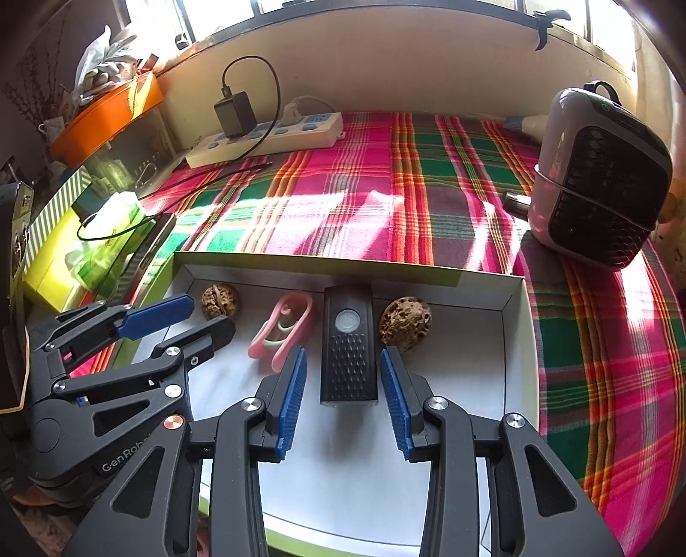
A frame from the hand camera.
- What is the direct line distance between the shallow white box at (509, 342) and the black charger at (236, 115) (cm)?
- about 41.0 centimeters
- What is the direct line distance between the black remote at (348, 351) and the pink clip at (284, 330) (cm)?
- about 4.2 centimeters
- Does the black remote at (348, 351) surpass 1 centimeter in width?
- yes
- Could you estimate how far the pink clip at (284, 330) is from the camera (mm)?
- about 146 millimeters
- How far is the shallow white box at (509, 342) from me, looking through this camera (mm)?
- about 125 millimeters
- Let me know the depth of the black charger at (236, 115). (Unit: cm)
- about 29.9 centimeters
